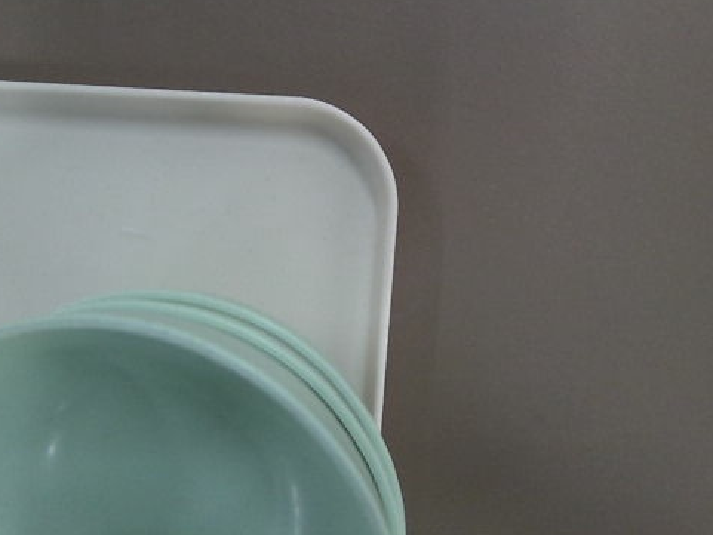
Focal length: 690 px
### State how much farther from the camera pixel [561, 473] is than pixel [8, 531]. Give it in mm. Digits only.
41

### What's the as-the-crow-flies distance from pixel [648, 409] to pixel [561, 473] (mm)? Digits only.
37

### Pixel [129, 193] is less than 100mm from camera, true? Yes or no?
No.

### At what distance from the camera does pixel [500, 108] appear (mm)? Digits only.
224

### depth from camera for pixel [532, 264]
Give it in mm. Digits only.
231

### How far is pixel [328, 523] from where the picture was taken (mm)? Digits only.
205

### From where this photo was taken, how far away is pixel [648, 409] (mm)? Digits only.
237

